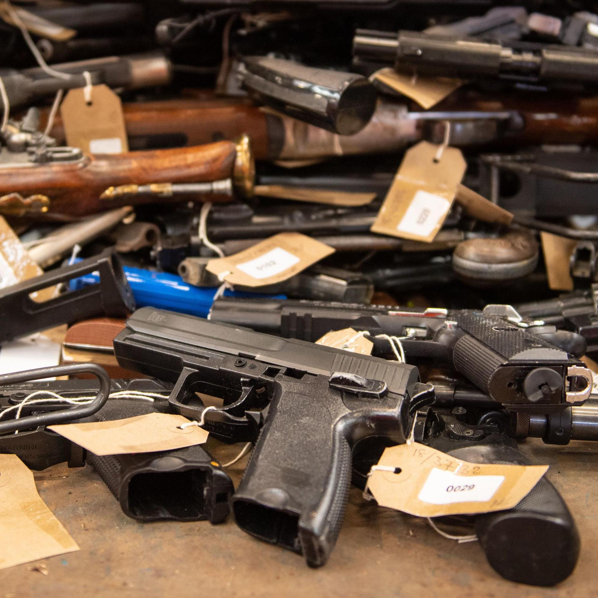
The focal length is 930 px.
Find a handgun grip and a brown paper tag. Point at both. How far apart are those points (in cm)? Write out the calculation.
Handgun grip: at (301, 482), depth ≈ 53.4 cm
Brown paper tag: at (447, 483), depth ≈ 56.4 cm
Difference in the image plane ≈ 9.2 cm
Depth difference = 56.4 − 53.4 = 3.0 cm
Distance = √(difference in the image plane² + depth difference²) = √(9.2² + 3.0²) = 9.7 cm
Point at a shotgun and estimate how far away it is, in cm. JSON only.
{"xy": [386, 128], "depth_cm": 85.0}
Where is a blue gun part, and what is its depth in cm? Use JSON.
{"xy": [168, 292], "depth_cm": 77.9}
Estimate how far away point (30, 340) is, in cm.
77.5
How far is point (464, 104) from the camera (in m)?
0.850
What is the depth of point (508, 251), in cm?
76.9
